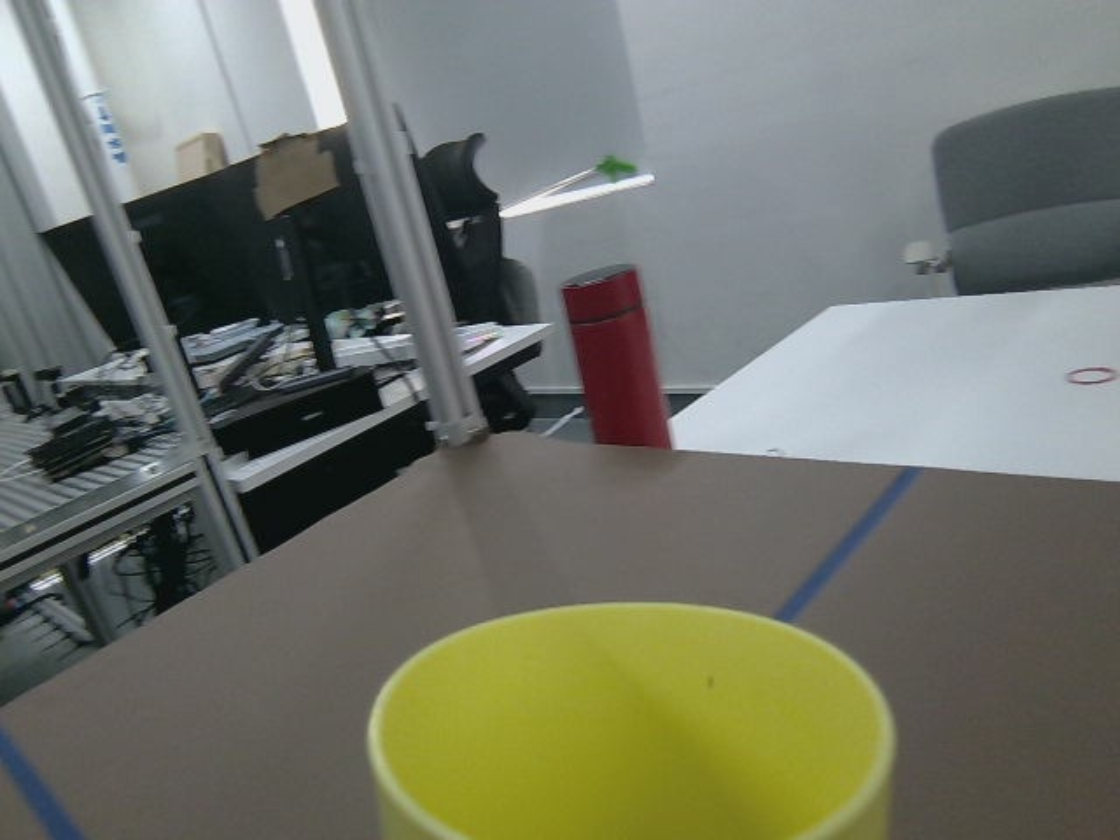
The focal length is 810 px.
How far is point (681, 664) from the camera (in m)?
0.145
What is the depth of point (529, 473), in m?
0.659
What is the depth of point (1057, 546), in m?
0.375
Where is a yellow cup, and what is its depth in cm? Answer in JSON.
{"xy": [597, 721], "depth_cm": 14.7}
